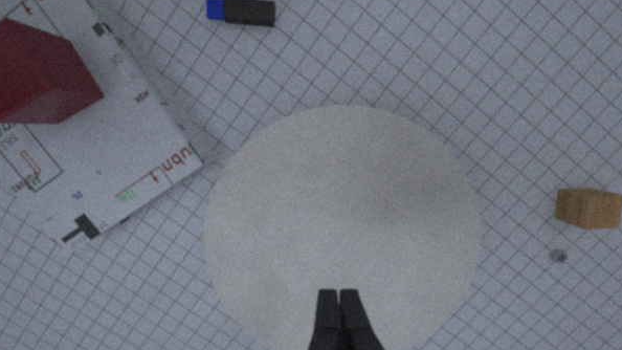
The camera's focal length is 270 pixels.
Give an estimate of the distance between the book at pixel x=100, y=139 and the cube at pixel x=30, y=75. Answer in inches.
1.9

Give an estimate of the distance between the plate at pixel x=341, y=226 and the plug at pixel x=242, y=11. Answer in inches.
6.5

Give an estimate of the distance between point x=152, y=210 and the nut at pixel x=560, y=258. Answer in inches.
12.8

Give an estimate of the distance between point x=213, y=326 and point x=256, y=208. Answer in inches.
4.6

Give an estimate of the distance between point x=592, y=86 and point x=153, y=56. Answer in inches.
12.3

Give an estimate of the distance between point x=181, y=45 and point x=399, y=241. Answer in inches.
8.5

Is the nut at pixel x=560, y=258 less than 6 in out from the lens? Answer yes or no.
no

How far does the camera sit from the plate at pixel x=341, y=226 in inches?
8.2

